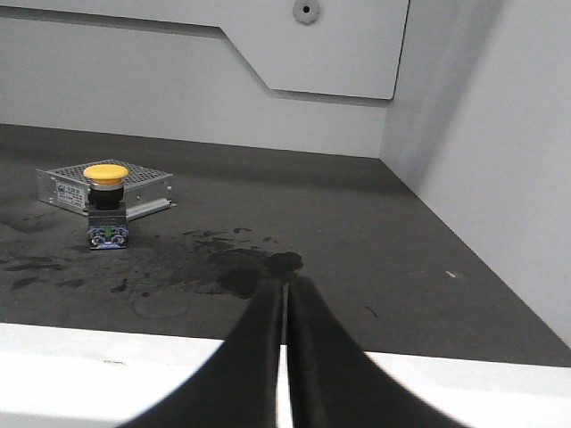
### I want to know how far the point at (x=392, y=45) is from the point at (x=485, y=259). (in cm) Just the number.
56.5

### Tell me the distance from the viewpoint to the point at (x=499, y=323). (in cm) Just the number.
36.5

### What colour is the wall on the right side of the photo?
Light grey or white

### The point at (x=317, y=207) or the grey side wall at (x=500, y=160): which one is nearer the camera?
grey side wall at (x=500, y=160)

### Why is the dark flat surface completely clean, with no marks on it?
It isn't clean; the dark surface has several darker stains or smudges on it.

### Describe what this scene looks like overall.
A dark, stained flat surface stretches back between pale walls, with a white edge along the front. On the left, a small object with a rounded, coloured top and a dark body stands in front of a silvery, mesh-like item. A dark, blurry shape, probably part of the gripper, pokes up from the bottom of the view.

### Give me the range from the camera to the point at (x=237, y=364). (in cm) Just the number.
7.6

